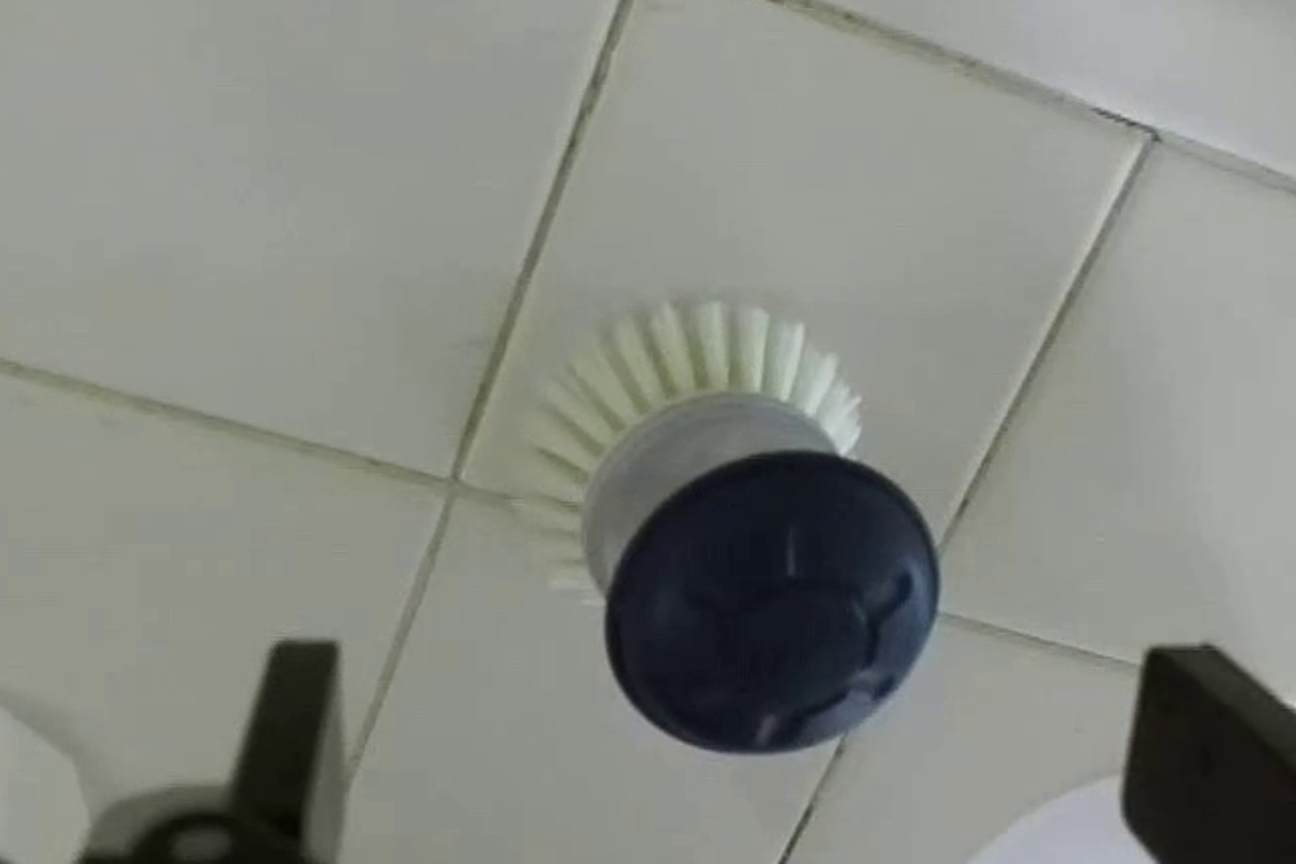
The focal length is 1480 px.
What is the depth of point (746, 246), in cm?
29.4
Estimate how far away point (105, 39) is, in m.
0.265
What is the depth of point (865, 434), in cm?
31.5
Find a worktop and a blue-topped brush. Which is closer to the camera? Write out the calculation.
Worktop: pixel (236, 103), depth ≈ 27.2 cm
Blue-topped brush: pixel (742, 542), depth ≈ 23.9 cm
Comparison: 23.9 < 27.2
Closer to the camera: blue-topped brush
